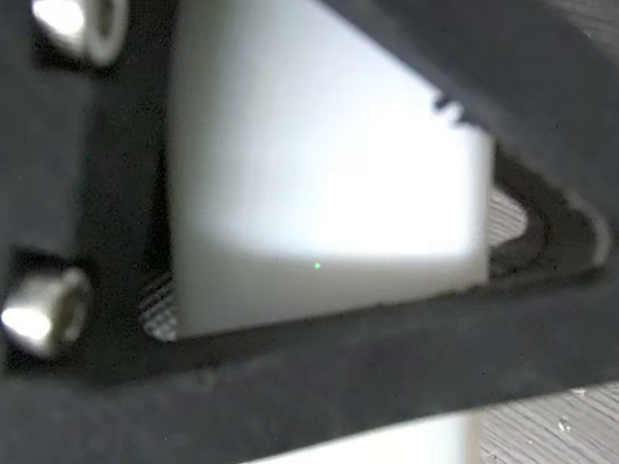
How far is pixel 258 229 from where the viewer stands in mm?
63

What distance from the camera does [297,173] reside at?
0.202 ft

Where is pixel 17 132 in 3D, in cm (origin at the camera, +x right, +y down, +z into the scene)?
(-2.2, -0.7, 5.1)

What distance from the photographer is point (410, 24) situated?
5.6cm

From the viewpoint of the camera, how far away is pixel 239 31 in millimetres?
60

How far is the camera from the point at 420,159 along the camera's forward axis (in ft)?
0.20

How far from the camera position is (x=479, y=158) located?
0.06 metres

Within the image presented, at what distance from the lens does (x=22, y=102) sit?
0.169 feet

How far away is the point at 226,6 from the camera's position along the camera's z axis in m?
0.06

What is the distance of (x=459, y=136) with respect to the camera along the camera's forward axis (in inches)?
2.43

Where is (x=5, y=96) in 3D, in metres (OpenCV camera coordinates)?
(-0.023, -0.009, 0.051)
